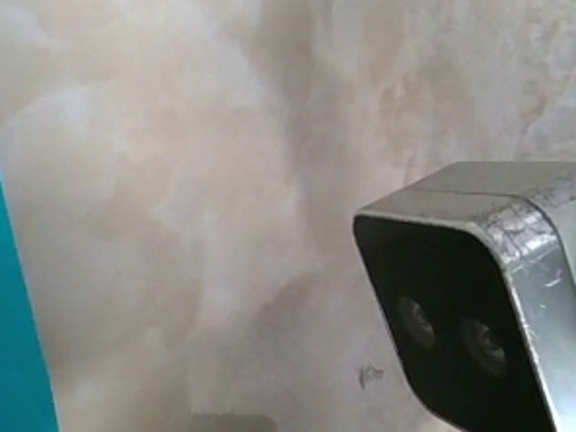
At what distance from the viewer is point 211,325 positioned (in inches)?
5.37

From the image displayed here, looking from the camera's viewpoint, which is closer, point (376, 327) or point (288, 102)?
point (288, 102)

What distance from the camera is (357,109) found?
0.180 m

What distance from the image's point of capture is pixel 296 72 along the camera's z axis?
0.513 feet

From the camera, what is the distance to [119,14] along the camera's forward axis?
0.366ft

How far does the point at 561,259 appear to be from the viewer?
10.5 centimetres

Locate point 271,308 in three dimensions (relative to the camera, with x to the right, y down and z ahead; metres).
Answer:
(-0.004, 0.019, 0.154)

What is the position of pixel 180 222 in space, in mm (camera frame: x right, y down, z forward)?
(-18, 1, 126)

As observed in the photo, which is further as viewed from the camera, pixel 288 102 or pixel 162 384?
pixel 288 102

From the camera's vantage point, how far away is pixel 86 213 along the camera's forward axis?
10.8 centimetres

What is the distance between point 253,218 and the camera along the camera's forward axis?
14.6 centimetres

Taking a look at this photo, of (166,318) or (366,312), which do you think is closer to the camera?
(166,318)

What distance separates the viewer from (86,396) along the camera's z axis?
0.360 feet

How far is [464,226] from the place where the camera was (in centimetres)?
10.8

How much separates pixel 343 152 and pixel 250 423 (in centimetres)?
6.4

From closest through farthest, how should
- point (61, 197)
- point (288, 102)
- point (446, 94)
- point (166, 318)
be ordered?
point (61, 197)
point (166, 318)
point (288, 102)
point (446, 94)

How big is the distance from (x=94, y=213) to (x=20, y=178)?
1.5 centimetres

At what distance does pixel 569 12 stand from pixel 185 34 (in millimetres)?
265

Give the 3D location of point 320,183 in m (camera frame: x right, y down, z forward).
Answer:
(0.006, -0.007, 0.168)

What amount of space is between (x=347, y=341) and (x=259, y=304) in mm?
42

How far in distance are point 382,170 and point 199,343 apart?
7.9cm

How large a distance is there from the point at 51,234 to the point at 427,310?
6.0cm

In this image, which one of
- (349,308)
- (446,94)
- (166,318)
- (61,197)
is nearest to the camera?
(61,197)
